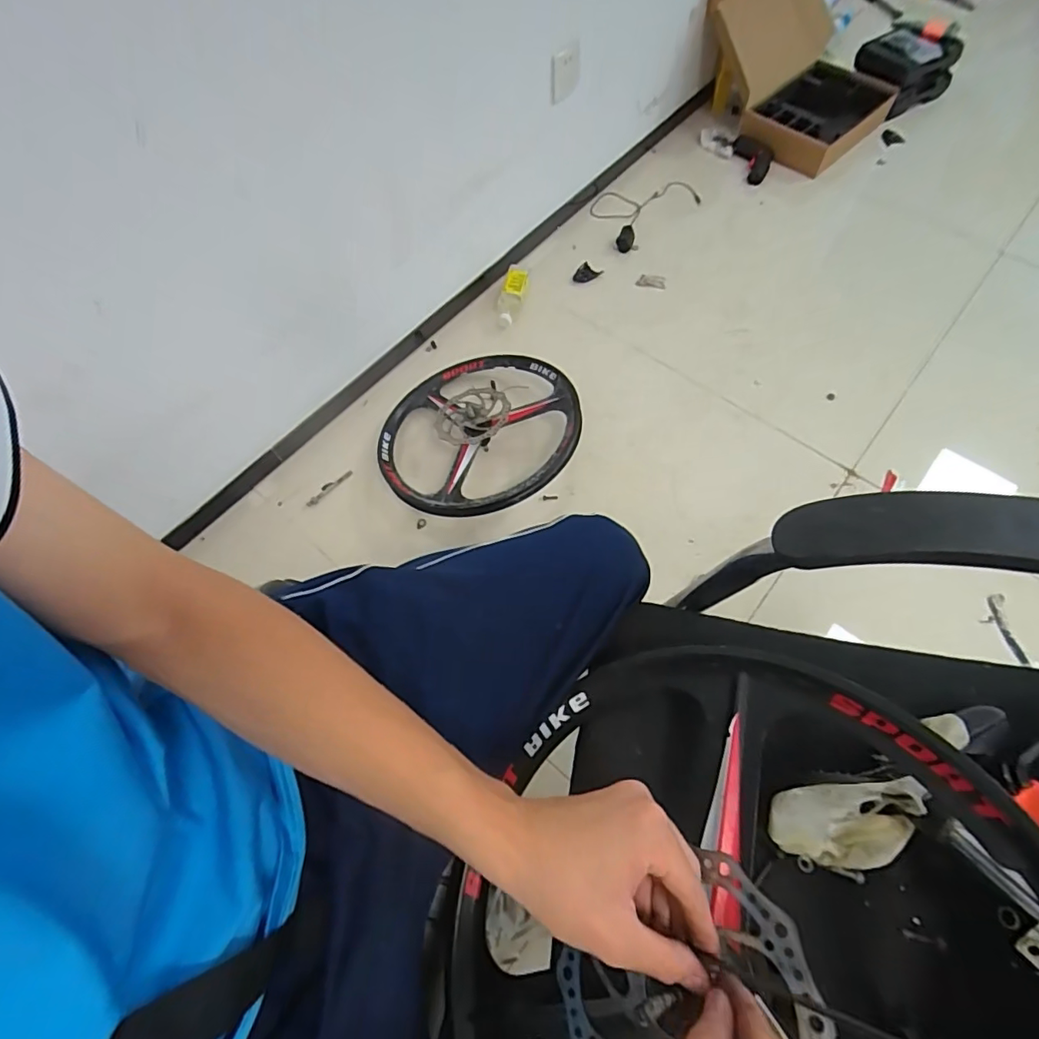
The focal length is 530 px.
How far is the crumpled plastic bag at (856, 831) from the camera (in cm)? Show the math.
Edge pixels: (768, 824), (927, 812)
Physical size ≈ 11.4 cm
Size in the image = √((927 - 768)² + (824 - 812)²) = 159 px
Distance from the camera = focal length · physical size / size in the image = 530 · 11.4 / 159 = 38.0 cm
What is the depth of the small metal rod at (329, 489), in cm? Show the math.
Edge pixels: (307, 506), (350, 470)
Physical size ≈ 11.7 cm
Size in the image = √((350 - 307)² + (506 - 470)²) = 56 px
Distance from the camera = focal length · physical size / size in the image = 530 · 11.7 / 56 = 110.7 cm
